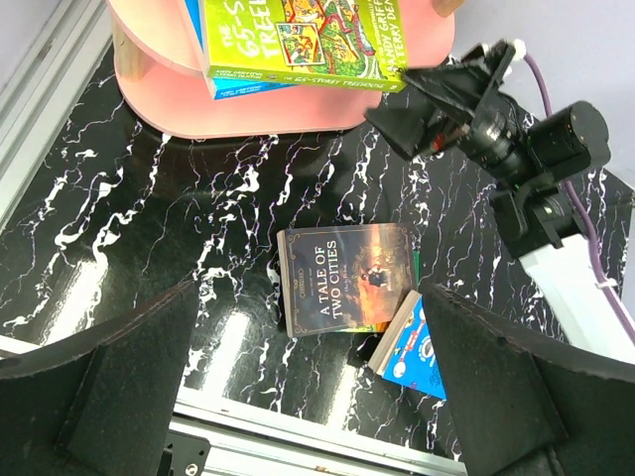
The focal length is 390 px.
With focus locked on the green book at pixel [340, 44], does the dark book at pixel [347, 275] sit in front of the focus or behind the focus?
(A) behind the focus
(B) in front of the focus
A
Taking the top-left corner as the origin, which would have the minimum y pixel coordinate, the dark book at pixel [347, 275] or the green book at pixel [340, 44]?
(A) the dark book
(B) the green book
B
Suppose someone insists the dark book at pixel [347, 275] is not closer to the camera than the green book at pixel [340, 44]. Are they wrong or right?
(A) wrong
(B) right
B
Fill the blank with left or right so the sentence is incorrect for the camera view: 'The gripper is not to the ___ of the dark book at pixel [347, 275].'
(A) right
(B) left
B
